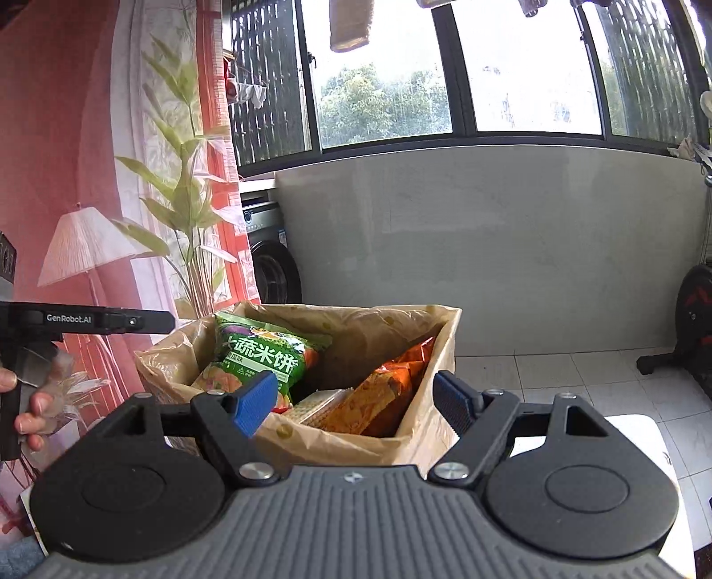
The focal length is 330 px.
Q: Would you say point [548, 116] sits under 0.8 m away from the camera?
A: No
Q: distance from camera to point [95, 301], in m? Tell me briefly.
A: Seen from the camera, point [95, 301] lies at a depth of 0.517 m.
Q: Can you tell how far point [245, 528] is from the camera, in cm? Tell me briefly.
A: Measured from the camera, point [245, 528] is 4.1 cm away.
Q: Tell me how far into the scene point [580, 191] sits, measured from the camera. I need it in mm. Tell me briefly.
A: Point [580, 191] is at a depth of 1161 mm.
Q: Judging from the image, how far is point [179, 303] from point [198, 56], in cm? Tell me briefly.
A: The segment joining point [179, 303] and point [198, 56] has a length of 68.2 cm.
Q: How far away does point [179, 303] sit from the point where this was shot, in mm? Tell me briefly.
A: From where the picture was taken, point [179, 303] is about 726 mm away.
